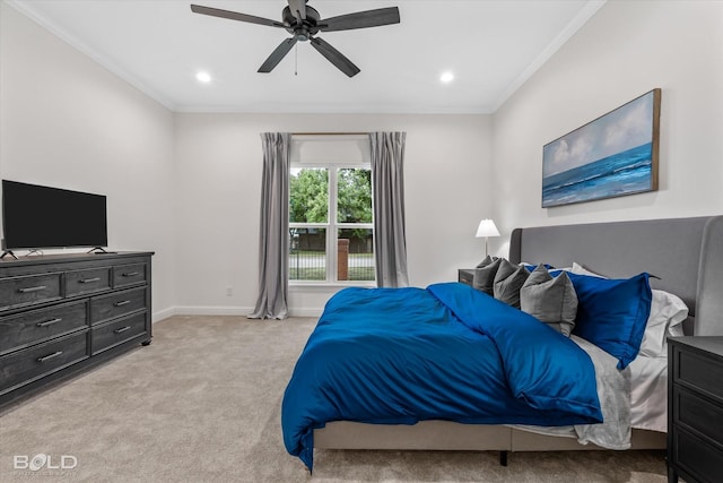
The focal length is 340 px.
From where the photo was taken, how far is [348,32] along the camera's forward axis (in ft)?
9.75

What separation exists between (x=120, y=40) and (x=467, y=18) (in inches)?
122

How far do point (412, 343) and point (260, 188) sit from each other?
3.70m

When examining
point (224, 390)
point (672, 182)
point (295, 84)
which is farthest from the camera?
point (295, 84)

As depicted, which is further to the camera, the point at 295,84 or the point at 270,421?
the point at 295,84

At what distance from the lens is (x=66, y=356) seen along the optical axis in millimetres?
2547

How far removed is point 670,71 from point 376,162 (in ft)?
10.1

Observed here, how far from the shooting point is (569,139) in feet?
9.39

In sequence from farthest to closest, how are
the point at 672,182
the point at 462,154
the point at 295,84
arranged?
the point at 462,154 → the point at 295,84 → the point at 672,182

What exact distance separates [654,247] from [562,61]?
198cm

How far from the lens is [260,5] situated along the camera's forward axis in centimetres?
263

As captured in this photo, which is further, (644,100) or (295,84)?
(295,84)

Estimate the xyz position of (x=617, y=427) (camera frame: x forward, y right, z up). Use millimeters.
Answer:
(1574, 1185, -858)

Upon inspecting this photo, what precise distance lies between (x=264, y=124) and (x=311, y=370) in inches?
157

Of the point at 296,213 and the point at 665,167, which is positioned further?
the point at 296,213

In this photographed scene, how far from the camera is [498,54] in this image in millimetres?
3346

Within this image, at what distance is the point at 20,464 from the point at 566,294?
2.98 m

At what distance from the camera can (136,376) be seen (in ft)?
9.03

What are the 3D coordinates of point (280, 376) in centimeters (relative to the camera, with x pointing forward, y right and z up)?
(276, -66, -109)

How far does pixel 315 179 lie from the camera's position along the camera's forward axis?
485 centimetres

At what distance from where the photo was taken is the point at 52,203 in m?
2.79

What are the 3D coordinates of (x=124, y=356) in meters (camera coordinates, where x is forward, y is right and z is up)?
(3.18, -2.22, -1.08)

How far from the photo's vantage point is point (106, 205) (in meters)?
3.50
